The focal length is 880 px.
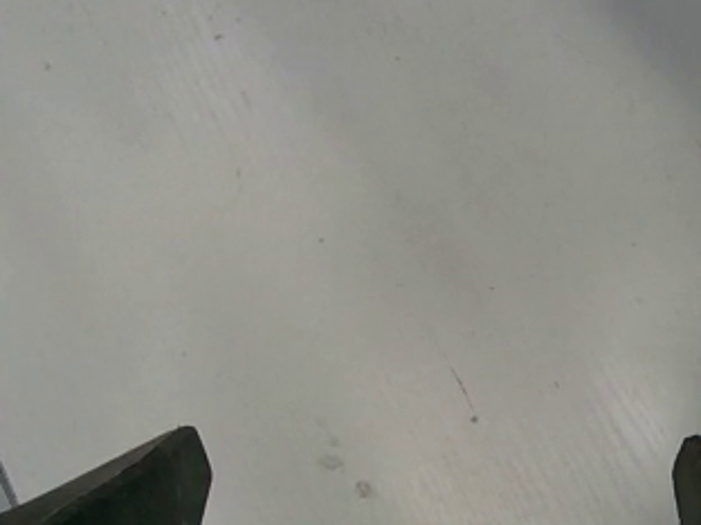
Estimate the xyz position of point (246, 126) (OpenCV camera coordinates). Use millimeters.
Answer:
(-39, -52, 361)

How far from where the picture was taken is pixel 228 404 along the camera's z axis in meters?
0.322

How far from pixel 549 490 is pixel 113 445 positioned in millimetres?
156

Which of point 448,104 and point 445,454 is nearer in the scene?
point 445,454

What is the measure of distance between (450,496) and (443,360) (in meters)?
0.051

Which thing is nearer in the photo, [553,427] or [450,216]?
[553,427]

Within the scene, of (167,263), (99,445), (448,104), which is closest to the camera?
(99,445)

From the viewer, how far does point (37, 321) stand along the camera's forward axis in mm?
330

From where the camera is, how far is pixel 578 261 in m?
0.345

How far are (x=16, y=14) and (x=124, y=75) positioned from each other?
0.048 metres

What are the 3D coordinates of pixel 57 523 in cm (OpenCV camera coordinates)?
(-3.3, 3.0, 10.3)

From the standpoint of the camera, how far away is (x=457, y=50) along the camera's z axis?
37.6 cm

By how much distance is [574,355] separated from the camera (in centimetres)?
33.2

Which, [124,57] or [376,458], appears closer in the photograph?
[376,458]

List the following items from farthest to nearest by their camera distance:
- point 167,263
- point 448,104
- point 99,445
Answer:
point 448,104
point 167,263
point 99,445

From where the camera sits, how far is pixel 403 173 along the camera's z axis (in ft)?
1.168

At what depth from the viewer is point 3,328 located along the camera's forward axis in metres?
0.329

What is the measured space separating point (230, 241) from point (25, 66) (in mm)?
105

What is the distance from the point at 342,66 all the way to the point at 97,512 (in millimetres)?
285

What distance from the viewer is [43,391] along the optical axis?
321 millimetres

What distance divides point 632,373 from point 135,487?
0.249m

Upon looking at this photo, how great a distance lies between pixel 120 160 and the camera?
0.354 metres

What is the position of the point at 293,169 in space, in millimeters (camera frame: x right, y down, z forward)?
(-21, -35, 355)
